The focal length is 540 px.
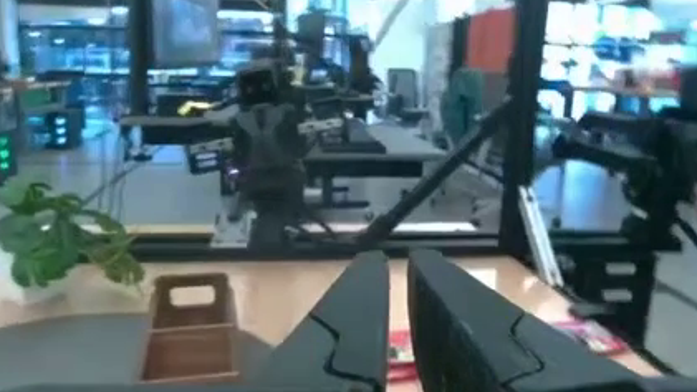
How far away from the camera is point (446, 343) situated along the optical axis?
8.0 cm

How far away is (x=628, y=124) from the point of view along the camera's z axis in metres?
0.92

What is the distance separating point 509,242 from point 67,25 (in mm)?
4606

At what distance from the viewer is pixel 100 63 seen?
14.377 feet

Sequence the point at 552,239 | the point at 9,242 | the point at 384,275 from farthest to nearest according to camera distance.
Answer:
the point at 552,239 → the point at 9,242 → the point at 384,275

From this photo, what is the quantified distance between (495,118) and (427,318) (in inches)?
28.90

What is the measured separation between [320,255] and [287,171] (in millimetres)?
127

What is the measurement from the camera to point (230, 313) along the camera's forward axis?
18.93 inches

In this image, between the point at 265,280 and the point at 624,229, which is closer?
the point at 265,280

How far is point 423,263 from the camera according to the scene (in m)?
0.10

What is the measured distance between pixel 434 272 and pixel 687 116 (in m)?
0.89

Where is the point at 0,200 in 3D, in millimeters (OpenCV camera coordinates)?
(-372, 5, 565)

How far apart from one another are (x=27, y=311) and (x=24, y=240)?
75 mm

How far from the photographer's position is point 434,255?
0.342 feet

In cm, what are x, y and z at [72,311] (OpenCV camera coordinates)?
(-29.2, 12.2, 56.5)

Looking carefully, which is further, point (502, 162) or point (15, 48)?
point (15, 48)

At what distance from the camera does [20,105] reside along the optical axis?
414.3 centimetres

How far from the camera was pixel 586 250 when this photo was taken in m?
0.82

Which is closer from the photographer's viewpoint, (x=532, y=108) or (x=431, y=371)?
(x=431, y=371)

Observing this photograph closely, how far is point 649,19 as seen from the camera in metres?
4.17

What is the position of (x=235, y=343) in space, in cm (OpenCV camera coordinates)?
(-9.4, 12.2, 45.0)

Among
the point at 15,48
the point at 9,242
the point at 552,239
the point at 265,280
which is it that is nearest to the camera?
the point at 9,242

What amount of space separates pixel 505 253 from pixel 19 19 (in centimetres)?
497.1
